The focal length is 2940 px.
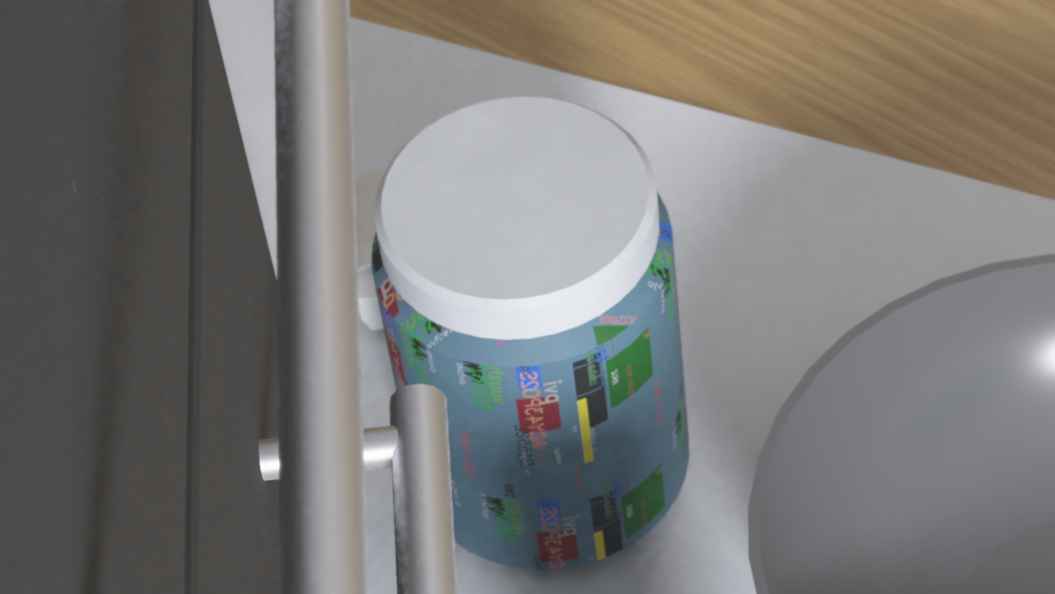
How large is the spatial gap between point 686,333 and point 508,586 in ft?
0.321

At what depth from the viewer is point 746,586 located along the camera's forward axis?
2.586ft

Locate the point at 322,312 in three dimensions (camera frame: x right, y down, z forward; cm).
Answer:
(-2.7, 0.2, 38.5)

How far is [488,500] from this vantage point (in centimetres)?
77.0

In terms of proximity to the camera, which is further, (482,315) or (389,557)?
(389,557)

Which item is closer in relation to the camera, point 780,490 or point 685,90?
point 780,490

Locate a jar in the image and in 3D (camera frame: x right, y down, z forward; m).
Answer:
(538, 325), at (0.003, 0.007, 0.715)

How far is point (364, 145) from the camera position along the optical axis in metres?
0.902

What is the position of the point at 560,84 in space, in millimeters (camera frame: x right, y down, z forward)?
(10, -66, 911)

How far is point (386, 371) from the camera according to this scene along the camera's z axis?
33.28 inches

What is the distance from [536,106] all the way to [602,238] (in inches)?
1.90

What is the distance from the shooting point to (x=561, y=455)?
0.751 metres

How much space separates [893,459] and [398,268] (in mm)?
153

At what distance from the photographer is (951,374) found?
31.15 inches

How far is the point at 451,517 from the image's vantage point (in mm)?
543

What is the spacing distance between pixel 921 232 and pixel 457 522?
0.171 metres

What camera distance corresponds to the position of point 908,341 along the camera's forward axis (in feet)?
2.571

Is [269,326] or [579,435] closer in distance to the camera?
[269,326]
